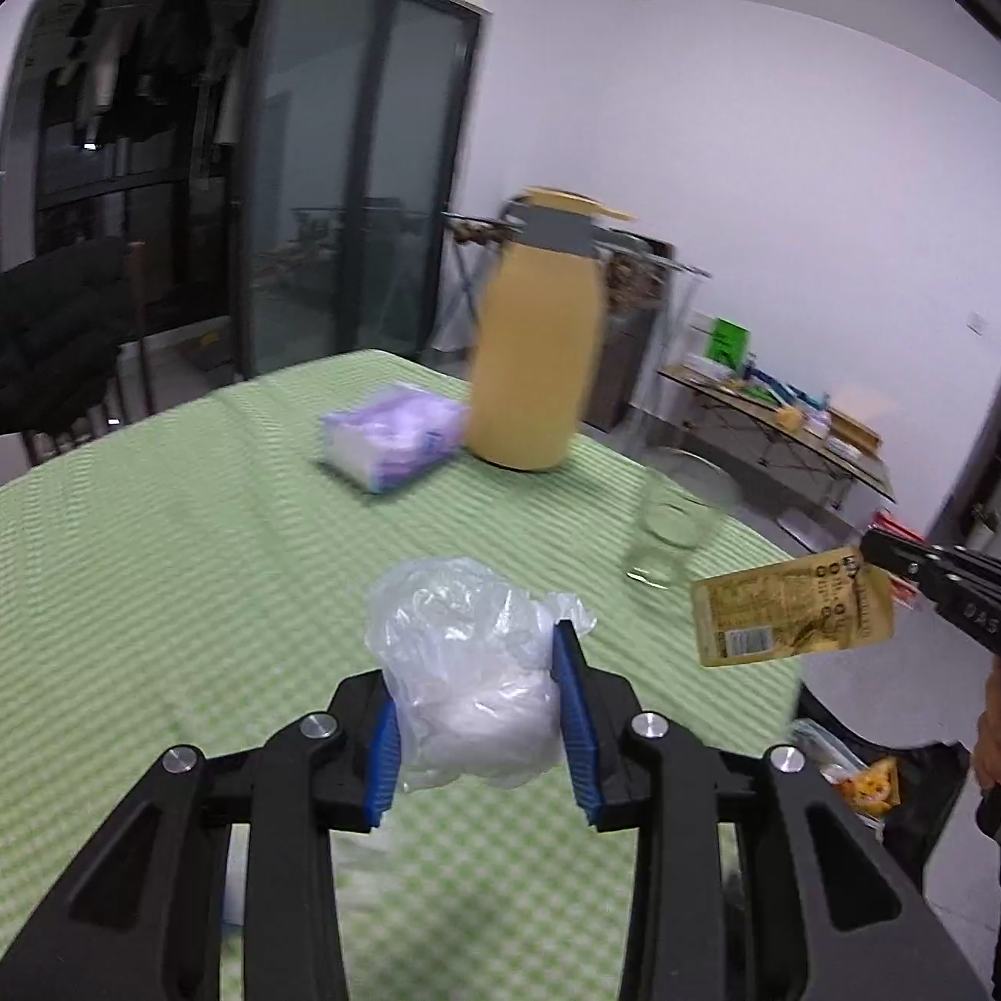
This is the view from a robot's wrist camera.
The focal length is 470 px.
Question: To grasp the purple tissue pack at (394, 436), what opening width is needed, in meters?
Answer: approx. 0.096 m

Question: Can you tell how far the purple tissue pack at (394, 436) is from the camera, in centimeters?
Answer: approx. 44.0 cm

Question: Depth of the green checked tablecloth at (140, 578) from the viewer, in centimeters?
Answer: approx. 32.2 cm

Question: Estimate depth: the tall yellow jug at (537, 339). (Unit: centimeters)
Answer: approx. 44.9 cm

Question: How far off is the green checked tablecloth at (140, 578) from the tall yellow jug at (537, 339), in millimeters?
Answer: approx. 433 mm

